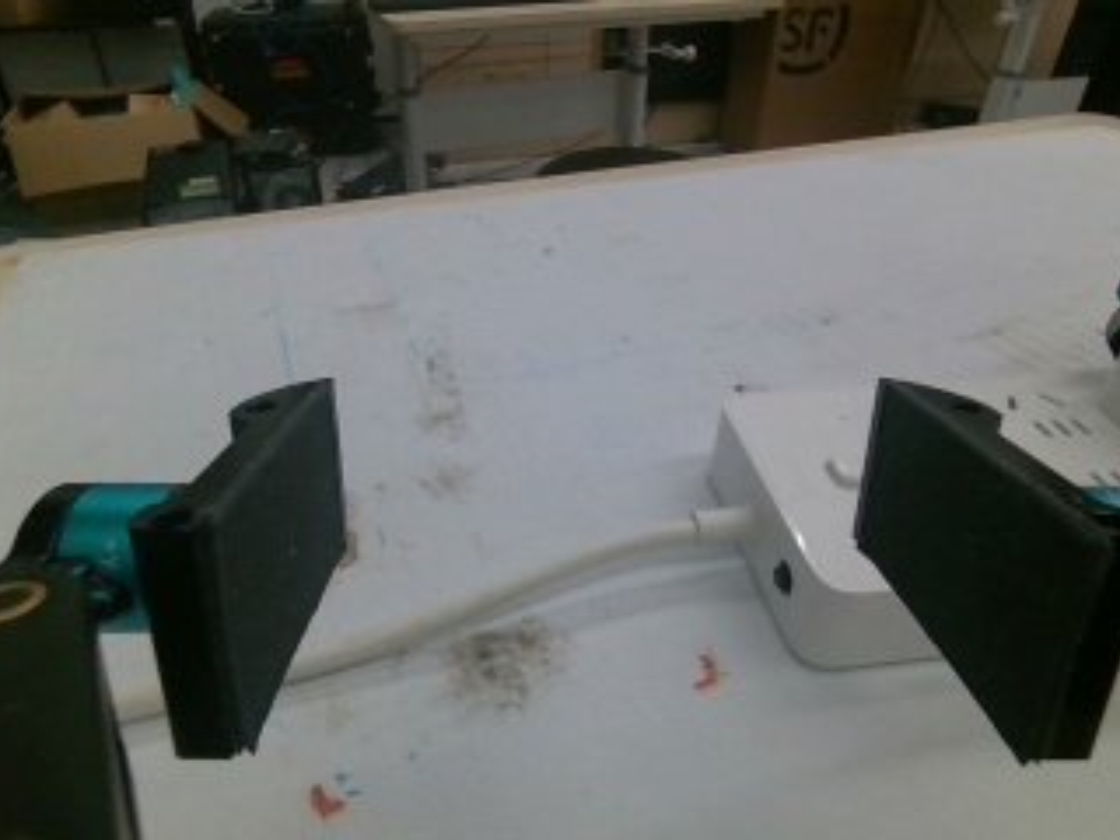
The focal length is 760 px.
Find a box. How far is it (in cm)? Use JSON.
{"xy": [820, 57], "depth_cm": 244.2}
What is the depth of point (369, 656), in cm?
20.2
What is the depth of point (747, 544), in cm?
22.6
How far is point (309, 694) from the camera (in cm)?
19.5
